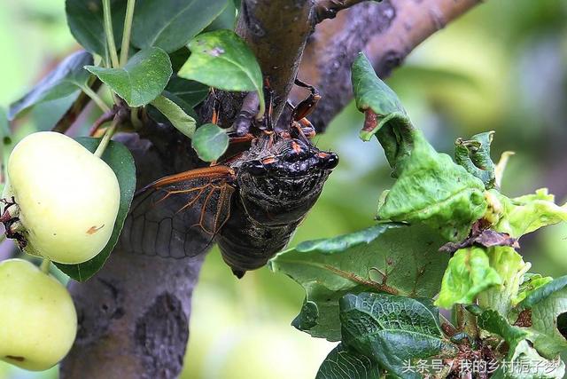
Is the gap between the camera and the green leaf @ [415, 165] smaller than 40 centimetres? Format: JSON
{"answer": true}
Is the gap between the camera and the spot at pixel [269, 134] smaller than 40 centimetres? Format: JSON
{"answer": true}
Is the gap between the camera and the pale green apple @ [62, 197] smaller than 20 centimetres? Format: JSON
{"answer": false}
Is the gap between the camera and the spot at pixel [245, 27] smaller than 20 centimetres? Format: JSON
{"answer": false}
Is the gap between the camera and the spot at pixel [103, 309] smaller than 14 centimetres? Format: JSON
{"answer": false}
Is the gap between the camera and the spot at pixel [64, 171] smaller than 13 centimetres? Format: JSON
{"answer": false}
